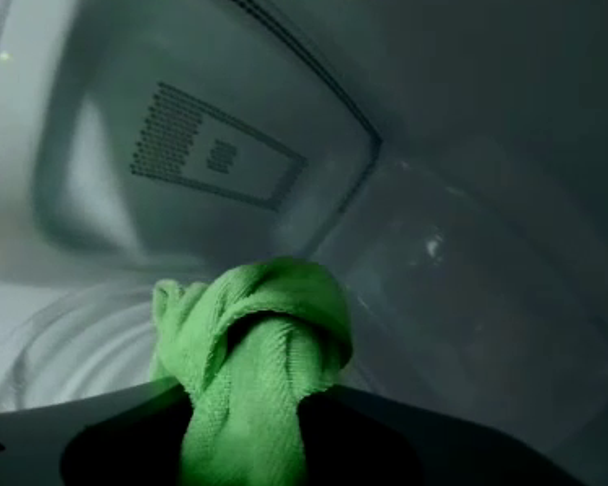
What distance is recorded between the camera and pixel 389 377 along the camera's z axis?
21.7 centimetres

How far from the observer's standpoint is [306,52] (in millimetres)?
116

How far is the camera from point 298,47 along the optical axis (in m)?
0.112

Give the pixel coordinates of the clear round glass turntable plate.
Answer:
(54, 338)

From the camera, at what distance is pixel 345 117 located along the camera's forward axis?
0.173 meters

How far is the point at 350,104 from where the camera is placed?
163 mm

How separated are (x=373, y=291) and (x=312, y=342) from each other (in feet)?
0.545

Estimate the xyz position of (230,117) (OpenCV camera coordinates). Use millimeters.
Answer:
(-42, -78, 138)

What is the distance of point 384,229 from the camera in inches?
9.22

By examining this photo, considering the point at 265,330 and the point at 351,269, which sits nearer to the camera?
the point at 265,330

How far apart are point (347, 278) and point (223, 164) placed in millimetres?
159

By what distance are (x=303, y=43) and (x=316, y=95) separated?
0.037 metres

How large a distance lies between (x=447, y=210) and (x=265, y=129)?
16.4 cm

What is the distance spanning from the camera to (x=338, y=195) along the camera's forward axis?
236 mm

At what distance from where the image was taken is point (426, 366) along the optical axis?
8.07 inches

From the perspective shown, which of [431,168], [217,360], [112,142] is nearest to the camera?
[217,360]

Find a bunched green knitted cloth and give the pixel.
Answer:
(252, 329)

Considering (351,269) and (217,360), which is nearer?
(217,360)

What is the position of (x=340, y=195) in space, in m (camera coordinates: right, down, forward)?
(0.035, -0.044, 0.236)
